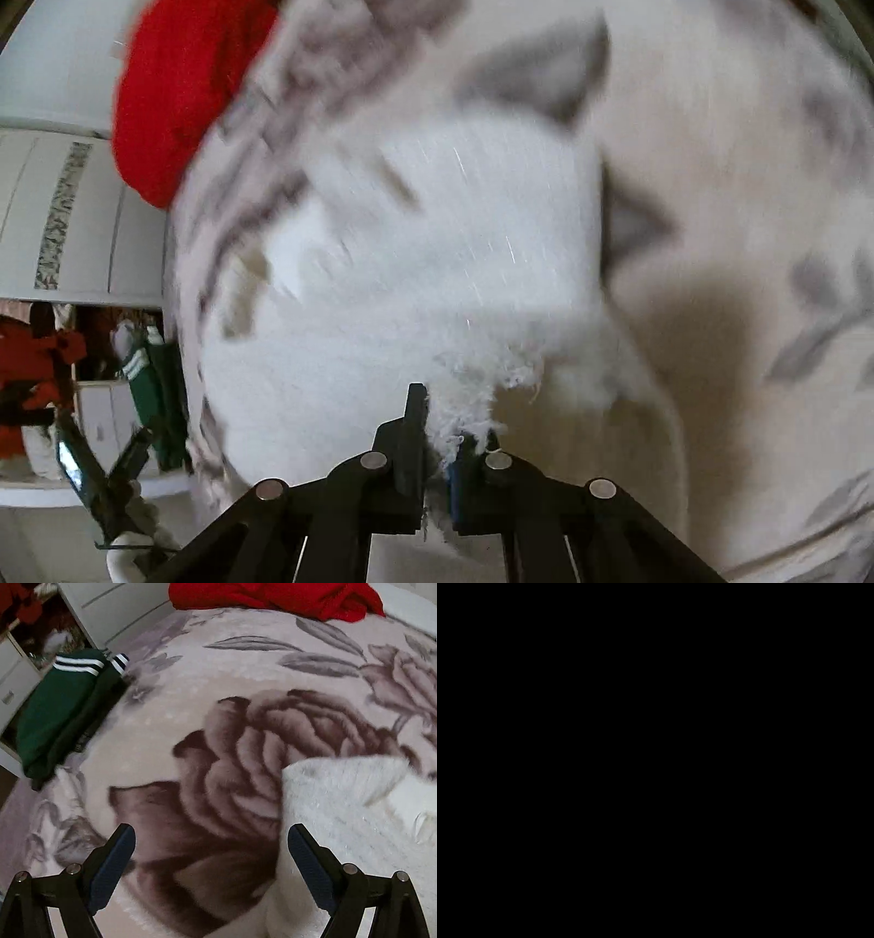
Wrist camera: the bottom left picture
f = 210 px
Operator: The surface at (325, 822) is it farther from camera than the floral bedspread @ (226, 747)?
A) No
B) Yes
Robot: A) No
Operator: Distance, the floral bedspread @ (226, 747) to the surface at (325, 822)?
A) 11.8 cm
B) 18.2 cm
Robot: B) 18.2 cm
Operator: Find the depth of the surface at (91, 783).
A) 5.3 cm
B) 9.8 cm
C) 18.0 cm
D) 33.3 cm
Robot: D) 33.3 cm
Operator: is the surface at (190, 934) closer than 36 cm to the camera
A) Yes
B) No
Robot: A) Yes
